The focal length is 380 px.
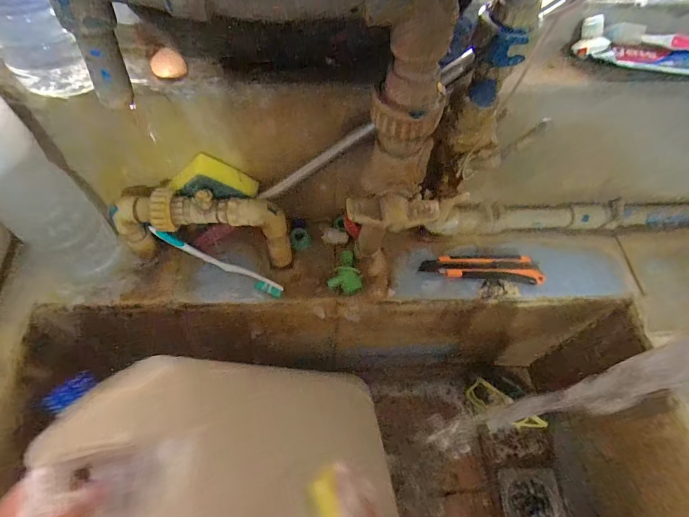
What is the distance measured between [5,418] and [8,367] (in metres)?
0.053

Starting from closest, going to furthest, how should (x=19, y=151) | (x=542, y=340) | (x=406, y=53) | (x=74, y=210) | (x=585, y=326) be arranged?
(x=406, y=53) < (x=19, y=151) < (x=74, y=210) < (x=585, y=326) < (x=542, y=340)

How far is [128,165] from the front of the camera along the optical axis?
423 mm

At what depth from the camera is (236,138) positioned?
40.0 cm

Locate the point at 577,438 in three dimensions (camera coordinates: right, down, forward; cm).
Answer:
(36.2, 27.9, 58.8)

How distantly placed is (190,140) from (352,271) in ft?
0.787

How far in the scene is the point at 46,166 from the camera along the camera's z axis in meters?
0.375

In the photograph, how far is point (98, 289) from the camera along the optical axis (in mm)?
472

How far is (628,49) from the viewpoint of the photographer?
1.245 ft

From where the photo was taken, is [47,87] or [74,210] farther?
[74,210]

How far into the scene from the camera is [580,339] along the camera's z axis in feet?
1.908

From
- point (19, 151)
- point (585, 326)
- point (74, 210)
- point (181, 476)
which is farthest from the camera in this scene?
point (585, 326)

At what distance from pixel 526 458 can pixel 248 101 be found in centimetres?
68.8

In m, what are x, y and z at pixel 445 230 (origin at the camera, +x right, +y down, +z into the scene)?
(0.138, -0.039, 0.518)

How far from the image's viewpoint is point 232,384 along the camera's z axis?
39.6 centimetres

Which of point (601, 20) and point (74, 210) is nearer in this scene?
point (601, 20)

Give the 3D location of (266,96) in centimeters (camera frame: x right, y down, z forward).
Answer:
(-7.4, -15.4, 36.1)

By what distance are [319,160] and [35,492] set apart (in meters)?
0.371

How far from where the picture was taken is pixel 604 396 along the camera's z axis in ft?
0.610

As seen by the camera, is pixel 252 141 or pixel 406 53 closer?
pixel 406 53

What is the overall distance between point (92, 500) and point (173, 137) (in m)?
0.332

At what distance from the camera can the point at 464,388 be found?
26.69 inches

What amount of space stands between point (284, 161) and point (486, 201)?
269 mm
